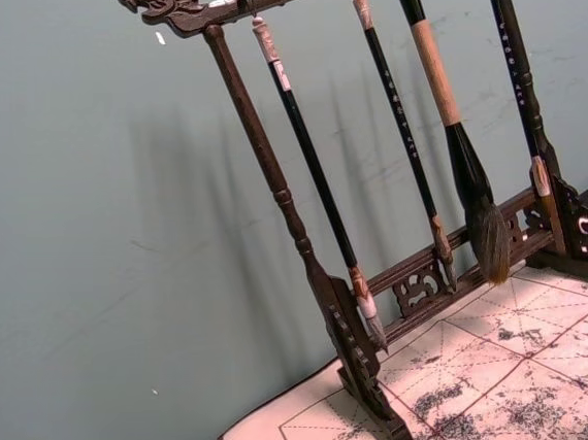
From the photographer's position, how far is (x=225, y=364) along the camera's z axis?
22.04 inches

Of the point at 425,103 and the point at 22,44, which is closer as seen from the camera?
the point at 22,44

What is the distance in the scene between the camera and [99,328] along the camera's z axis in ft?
1.641

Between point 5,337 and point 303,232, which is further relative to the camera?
point 5,337

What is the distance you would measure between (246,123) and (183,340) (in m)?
0.320

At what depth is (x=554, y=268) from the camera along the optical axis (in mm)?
530

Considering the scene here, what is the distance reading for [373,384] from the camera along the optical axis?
405 millimetres

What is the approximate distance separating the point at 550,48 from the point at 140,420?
0.835 metres

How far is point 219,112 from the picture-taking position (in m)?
0.510

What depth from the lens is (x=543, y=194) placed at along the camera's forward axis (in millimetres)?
483

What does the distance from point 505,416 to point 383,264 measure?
261 millimetres

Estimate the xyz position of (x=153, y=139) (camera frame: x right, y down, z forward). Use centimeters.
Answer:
(-17.2, -9.8, 49.2)

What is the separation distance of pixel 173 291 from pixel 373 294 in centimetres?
25.7

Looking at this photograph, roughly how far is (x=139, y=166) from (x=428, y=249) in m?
0.353

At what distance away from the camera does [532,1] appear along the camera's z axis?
631 millimetres

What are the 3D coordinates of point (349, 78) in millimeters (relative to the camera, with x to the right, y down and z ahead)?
(76, -194, 552)

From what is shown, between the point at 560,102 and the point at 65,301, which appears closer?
the point at 65,301

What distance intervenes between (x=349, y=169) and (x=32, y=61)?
1.327 ft

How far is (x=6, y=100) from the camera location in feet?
1.444

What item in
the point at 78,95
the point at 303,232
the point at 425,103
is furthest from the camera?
the point at 425,103

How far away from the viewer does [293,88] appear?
530 millimetres

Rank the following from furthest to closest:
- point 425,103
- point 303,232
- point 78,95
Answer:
point 425,103
point 78,95
point 303,232

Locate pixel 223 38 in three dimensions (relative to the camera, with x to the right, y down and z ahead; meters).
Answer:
(-0.061, -0.156, 0.345)
